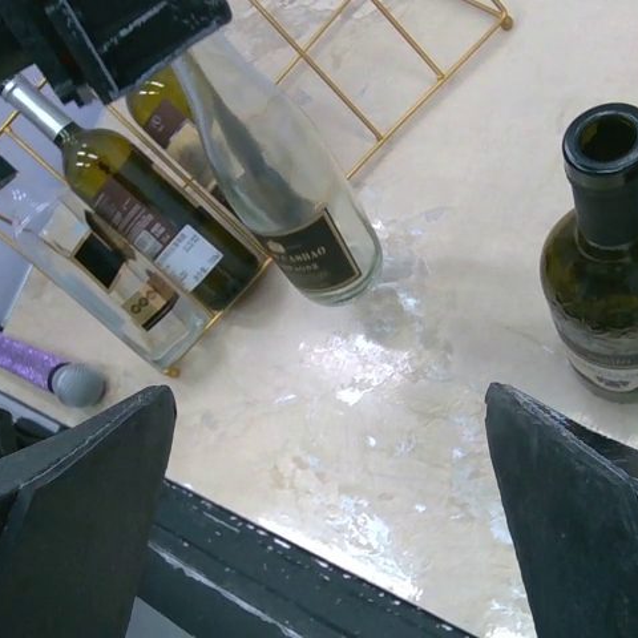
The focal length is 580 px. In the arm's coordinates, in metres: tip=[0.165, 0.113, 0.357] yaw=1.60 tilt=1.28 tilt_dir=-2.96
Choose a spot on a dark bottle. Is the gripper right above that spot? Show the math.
Dark bottle: pixel (142, 213)
Going straight down, the gripper lands at: (539, 536)
Error right in the image ~ -0.291 m
Error up in the image ~ 0.284 m
Image right, in the arm's axes = (cos(yaw), sin(yaw)) = (cos(1.60), sin(1.60)) = (-0.029, 1.000)
Image up, in the arm's axes = (-sin(yaw), cos(yaw)) = (-1.000, -0.029)
Move = error right * image right + error up * image up = -0.291 * (-0.029, 1.000) + 0.284 * (-1.000, -0.029) = (-0.276, -0.299) m
Target = tip + move = (0.165, 0.113) + (-0.276, -0.299) = (-0.111, -0.186) m
Distance to move = sqrt((-0.276)**2 + (-0.299)**2) = 0.407 m
Lined up (within 0.02 m)? 0.407 >= 0.02, so no
